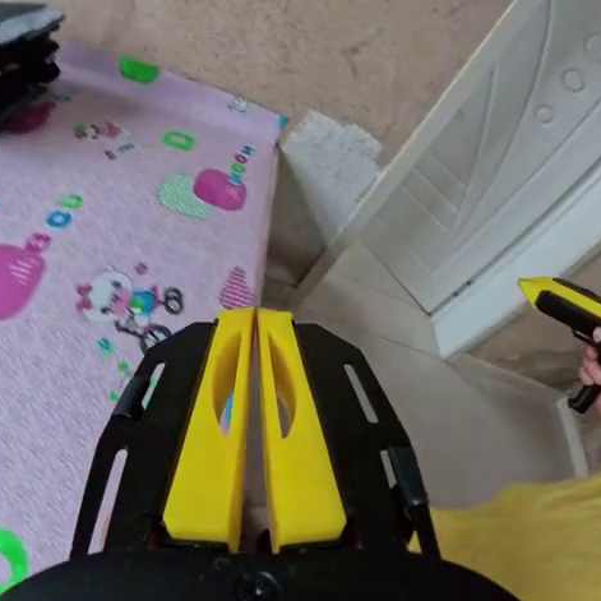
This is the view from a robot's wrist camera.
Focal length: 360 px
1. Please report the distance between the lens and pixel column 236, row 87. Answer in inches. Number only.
40.8
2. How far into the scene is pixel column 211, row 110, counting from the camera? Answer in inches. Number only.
41.6
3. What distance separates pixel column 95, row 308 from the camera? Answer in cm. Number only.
50.8
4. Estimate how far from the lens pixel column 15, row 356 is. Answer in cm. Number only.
39.1
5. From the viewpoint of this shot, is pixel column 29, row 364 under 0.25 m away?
no
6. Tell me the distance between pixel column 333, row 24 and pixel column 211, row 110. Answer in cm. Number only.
46.6
